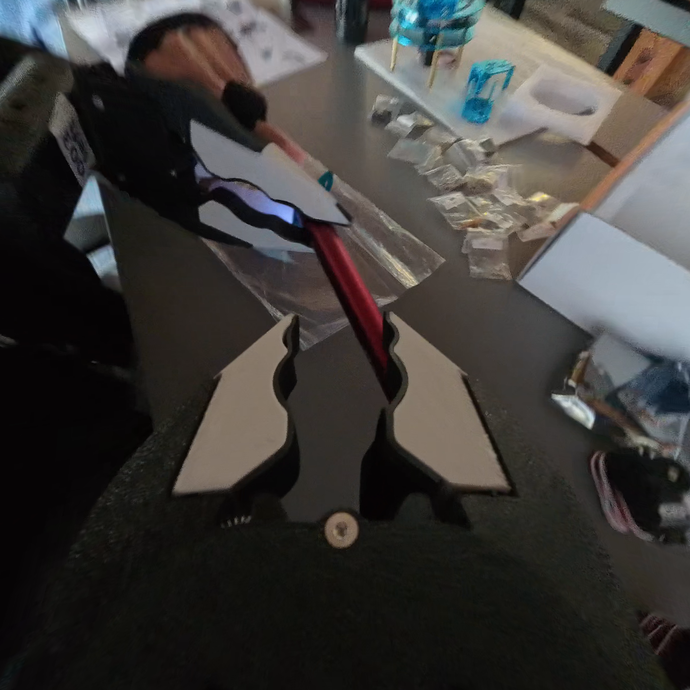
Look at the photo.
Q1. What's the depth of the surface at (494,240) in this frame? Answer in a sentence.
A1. The surface at (494,240) sits 30.3cm from the camera.

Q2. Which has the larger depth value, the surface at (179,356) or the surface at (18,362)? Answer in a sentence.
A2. Depth comparison of the surface at (179,356) and the surface at (18,362): the farther is the surface at (179,356).

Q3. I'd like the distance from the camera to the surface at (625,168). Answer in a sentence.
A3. In this image, the depth of the surface at (625,168) is roughly 22.8cm.

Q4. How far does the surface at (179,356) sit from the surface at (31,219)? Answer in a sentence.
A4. The distance of the surface at (31,219) from the surface at (179,356) is about 13.7cm.

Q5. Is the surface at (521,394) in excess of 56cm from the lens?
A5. No.

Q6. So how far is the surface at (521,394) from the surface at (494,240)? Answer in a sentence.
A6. distance from the surface at (521,394) to the surface at (494,240) is roughly 16.4cm

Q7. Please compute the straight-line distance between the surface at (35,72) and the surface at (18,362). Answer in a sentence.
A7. As the crow flies, the surface at (35,72) to the surface at (18,362) is 15.4cm.

